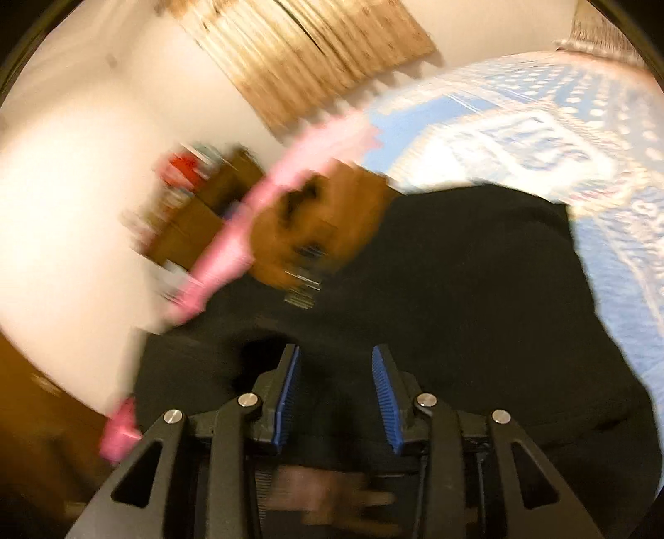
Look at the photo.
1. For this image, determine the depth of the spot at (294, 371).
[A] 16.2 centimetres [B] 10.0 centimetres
[B] 10.0 centimetres
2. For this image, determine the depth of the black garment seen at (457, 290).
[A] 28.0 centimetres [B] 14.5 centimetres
[B] 14.5 centimetres
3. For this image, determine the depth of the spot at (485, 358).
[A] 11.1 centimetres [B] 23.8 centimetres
[A] 11.1 centimetres
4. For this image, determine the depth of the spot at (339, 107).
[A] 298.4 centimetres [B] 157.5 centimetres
[B] 157.5 centimetres
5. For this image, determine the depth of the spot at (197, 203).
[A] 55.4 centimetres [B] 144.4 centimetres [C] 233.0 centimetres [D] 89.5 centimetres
[B] 144.4 centimetres
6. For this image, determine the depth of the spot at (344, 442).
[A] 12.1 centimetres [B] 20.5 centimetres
[A] 12.1 centimetres
